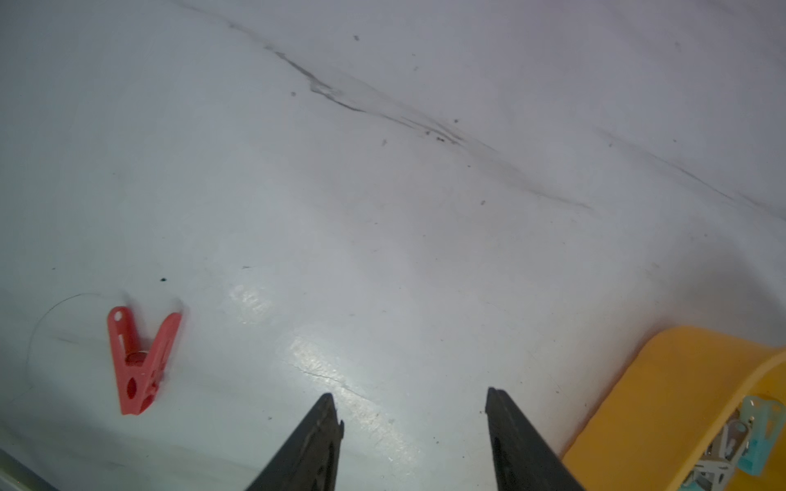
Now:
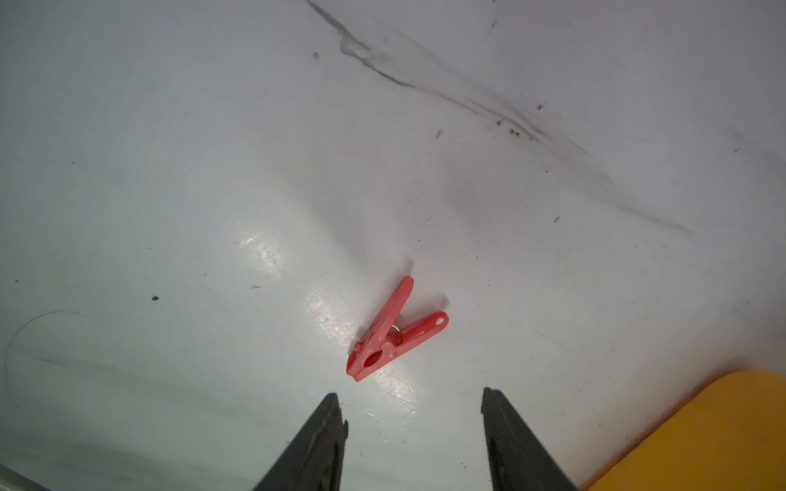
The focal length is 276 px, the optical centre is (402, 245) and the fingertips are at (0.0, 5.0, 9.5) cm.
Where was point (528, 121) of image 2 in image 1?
[449, 130]
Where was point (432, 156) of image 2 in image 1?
[381, 159]
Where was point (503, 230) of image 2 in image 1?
[442, 214]
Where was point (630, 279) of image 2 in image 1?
[552, 250]
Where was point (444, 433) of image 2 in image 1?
[415, 405]
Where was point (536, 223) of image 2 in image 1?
[468, 208]
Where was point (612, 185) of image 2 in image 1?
[520, 173]
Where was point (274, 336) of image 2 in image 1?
[260, 311]
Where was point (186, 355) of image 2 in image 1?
[185, 332]
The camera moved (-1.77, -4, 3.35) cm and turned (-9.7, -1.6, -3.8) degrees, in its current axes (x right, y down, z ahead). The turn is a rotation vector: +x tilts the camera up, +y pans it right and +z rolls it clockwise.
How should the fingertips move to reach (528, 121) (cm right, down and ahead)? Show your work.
Same point in image 1: (449, 130)
Lens distortion: small
With the camera's turn undone = (449, 130) rotated by (9.7, 1.6, 3.8) degrees = (472, 74)
Parallax in x = 472 - 528 = -56 px
Pixels from centre = 472 - 402 = 70 px
Depth = (focal length * move right - pixels from centre * move ahead) / parallax = (276 * (-1.77) - 70 * 3.35) / (-56) = (-488.52 - 234.5) / (-56) = -723.02 / (-56) = 12.9 cm
Right of the camera: about 5.9 cm
Down from the camera: about -5.5 cm
Offset = (right, down, depth) - fingertips = (5.9, -5.5, 12.9) - (0.0, 5.0, 9.5) = (5.9, -10.5, 3.4) cm
Would the fingertips close on that exact spot? no
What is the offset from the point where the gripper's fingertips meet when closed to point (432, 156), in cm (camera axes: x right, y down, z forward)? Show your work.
Same point in image 1: (381, 159)
Lens distortion: small
With the camera's turn undone = (381, 159) rotated by (9.7, 1.6, 3.8) degrees = (395, 103)
Parallax in y = 103 - 156 = -53 px
Pixels from centre = 103 - 245 = -142 px
Depth = (focal length * move down - pixels from centre * move ahead) / parallax = (276 * (-4) - (-142) * 3.35) / (-53) = (-1104 - (-475.7)) / (-53) = -628.3 / (-53) = 11.9 cm
Right of the camera: about 1.3 cm
Down from the camera: about -3.6 cm
Offset = (right, down, depth) - fingertips = (1.3, -3.6, 11.9) - (0.0, 5.0, 9.5) = (1.3, -8.6, 2.4) cm
Would the fingertips close on that exact spot? no
